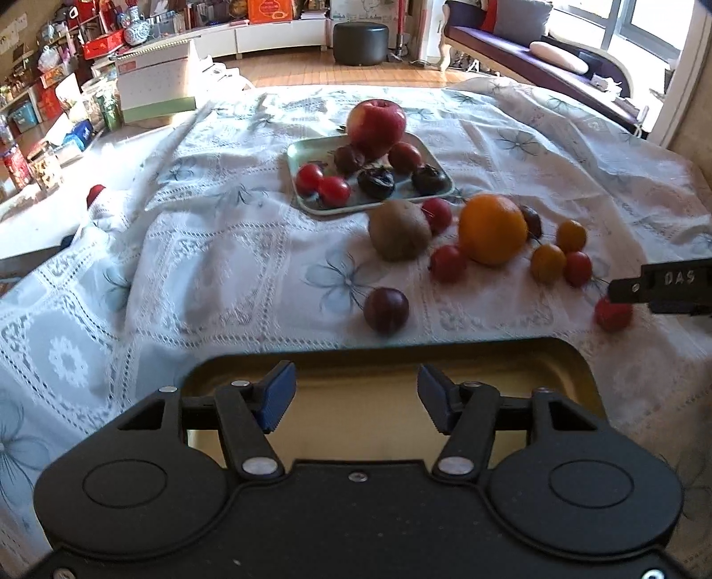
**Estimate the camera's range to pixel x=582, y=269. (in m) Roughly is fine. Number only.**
0.28

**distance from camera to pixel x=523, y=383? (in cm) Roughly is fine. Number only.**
24

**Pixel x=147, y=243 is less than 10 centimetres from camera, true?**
no

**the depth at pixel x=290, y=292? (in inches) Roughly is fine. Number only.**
10

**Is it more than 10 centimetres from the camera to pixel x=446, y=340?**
yes

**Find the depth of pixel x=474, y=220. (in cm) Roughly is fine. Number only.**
28

